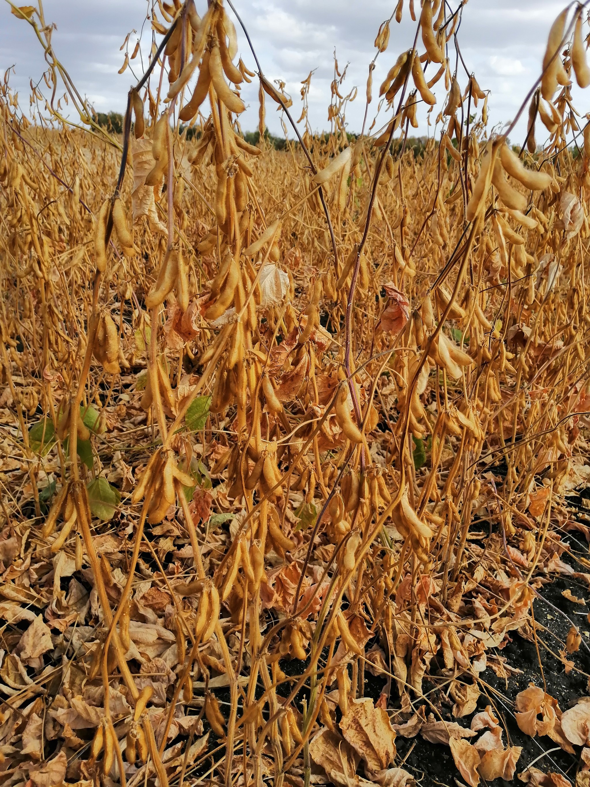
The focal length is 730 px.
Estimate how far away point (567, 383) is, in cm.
92.5
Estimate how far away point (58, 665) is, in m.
0.742
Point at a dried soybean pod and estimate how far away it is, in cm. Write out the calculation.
Position in the image: (554, 59)
Edge pixels: (548, 100), (564, 9)
Apparent span = √((564 - 548)² + (100 - 9)²) = 92 px
True span ≈ 4.7 cm
Distance from the camera = focal length · true span / apparent span = 730 · 4.7 / 92 = 37.3 cm
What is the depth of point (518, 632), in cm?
82.2
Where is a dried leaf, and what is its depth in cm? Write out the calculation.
Position in the image: (370, 732)
Edge pixels: (353, 700), (386, 766)
Apparent span = √((386 - 353)² + (766 - 700)²) = 74 px
True span ≈ 6.9 cm
Distance from the camera = focal length · true span / apparent span = 730 · 6.9 / 74 = 68.1 cm
